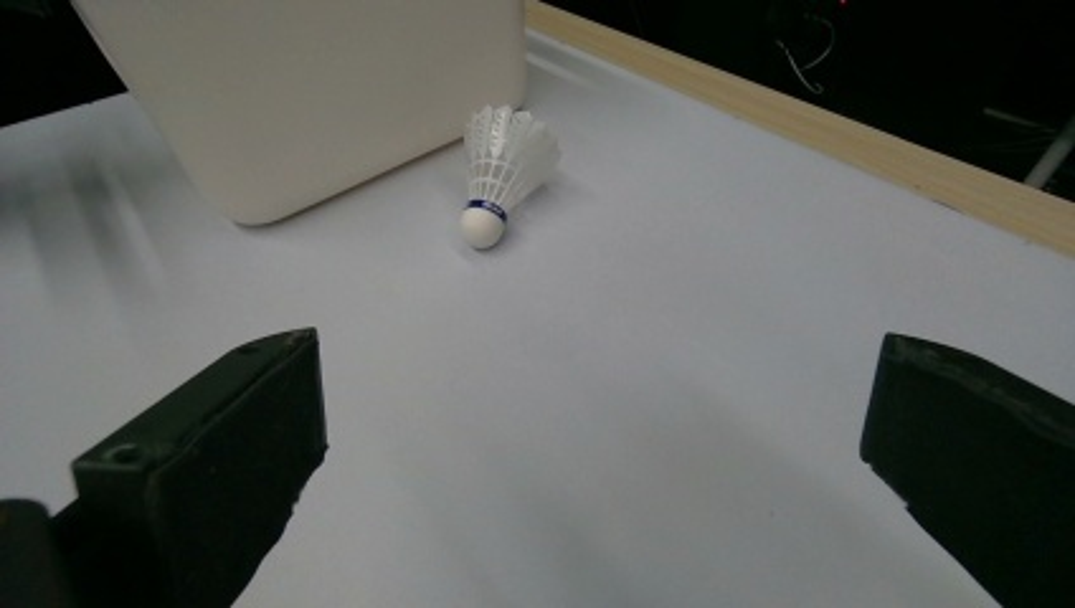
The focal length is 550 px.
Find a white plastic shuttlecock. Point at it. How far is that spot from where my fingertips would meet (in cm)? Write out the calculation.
Where the fingertips would meet: pixel (580, 336), depth ≈ 11.2 cm
White plastic shuttlecock: pixel (513, 150), depth ≈ 32.4 cm
Forward = object depth − fingertip depth = 32.4 − 11.2 = 21.2 cm
Right of the fingertips ≈ -2.2 cm
Down from the fingertips ≈ -9.7 cm
Straight-line distance = √(forward² + right² + down²) = √(21.2² + (-2.2)² + (-9.7)²) = 23.4 cm
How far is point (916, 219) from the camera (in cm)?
32.8
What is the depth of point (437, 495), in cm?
22.8
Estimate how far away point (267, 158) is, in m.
0.322
